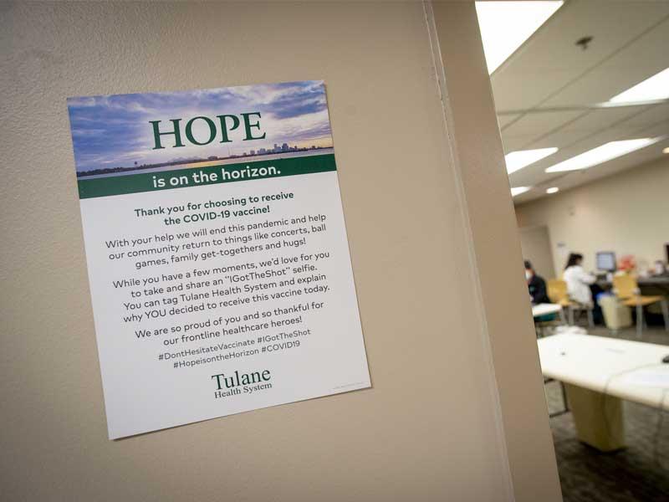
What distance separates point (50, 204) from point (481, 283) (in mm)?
1115

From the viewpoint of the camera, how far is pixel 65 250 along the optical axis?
0.87 m

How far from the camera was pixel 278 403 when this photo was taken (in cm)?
91

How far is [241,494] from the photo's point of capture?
88 cm

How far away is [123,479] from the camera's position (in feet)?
2.79

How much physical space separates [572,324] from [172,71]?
328 inches

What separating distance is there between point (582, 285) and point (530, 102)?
4.89 meters

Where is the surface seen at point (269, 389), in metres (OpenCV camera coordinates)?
(-0.16, 0.35, 0.90)

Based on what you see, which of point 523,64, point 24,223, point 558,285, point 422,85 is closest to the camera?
point 24,223

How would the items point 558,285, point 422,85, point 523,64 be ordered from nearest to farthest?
point 422,85 → point 523,64 → point 558,285

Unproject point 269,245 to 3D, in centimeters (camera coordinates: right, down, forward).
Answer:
(-17, -1, 93)

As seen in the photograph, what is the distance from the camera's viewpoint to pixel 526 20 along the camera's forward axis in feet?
7.00

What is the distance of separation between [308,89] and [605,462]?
3307 millimetres

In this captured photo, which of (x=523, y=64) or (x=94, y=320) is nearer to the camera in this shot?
(x=94, y=320)

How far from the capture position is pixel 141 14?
0.94m

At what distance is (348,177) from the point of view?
98cm

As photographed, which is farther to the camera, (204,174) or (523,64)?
(523,64)

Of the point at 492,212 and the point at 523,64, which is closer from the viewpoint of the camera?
the point at 492,212

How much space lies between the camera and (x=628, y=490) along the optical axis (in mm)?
2264

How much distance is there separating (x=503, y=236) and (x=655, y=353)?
220 centimetres

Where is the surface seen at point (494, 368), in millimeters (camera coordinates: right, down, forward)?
(431, 316, 962)

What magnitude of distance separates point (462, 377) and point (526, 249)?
35.9ft

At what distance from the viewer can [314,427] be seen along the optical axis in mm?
919
